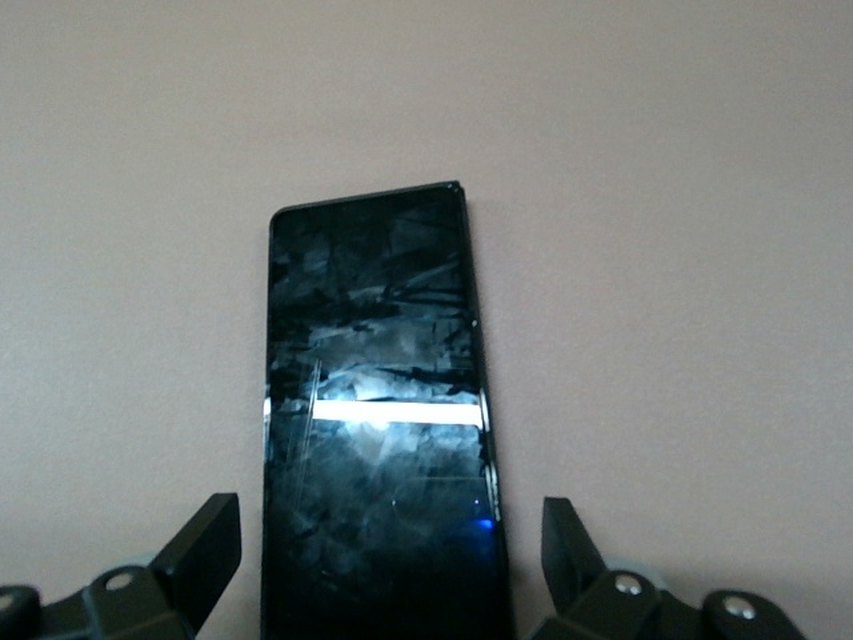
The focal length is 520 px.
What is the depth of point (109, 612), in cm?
9.7
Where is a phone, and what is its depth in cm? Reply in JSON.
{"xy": [387, 547], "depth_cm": 15.0}
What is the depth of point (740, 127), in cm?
19.0
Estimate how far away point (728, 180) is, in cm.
18.4
